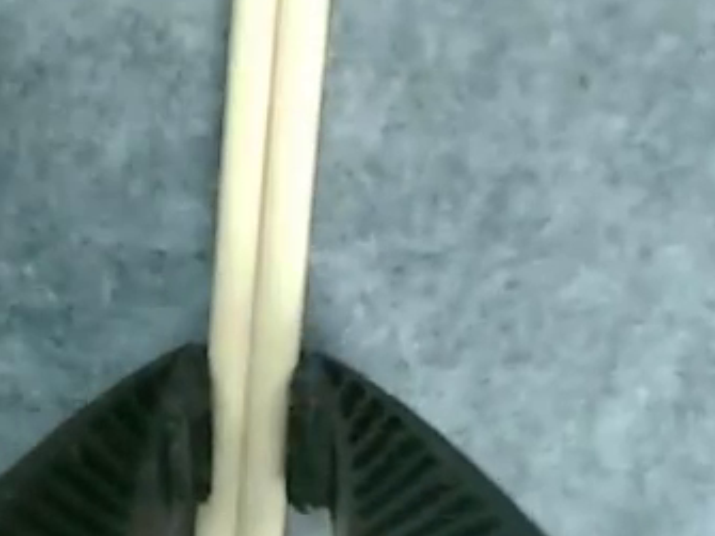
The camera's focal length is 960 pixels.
Could you estimate how far pixel (649,116) is from the camera?
[A] 8.8 cm [B] 13.0 cm [C] 19.4 cm [D] 5.9 cm
Answer: B
the depth at pixel (711,534)?
[A] 14.6 cm [B] 27.1 cm
Answer: A
please estimate depth for pixel (171,449)
[A] 11.3 cm [B] 17.4 cm [C] 7.4 cm [D] 26.6 cm
Answer: A
Pixel (368,458) — depth?
[A] 7.6 cm [B] 5.2 cm [C] 10.9 cm
Answer: C
Pixel (331,408) or pixel (112,259), which one's closer?
[A] pixel (112,259) [B] pixel (331,408)
Answer: B
Give me the range from the camera to pixel (210,99).
[A] 25.8 cm [B] 13.5 cm
Answer: B
Checking: how far is pixel (711,534) from pixel (331,408)?
[A] 3.8 cm [B] 6.6 cm
Answer: B
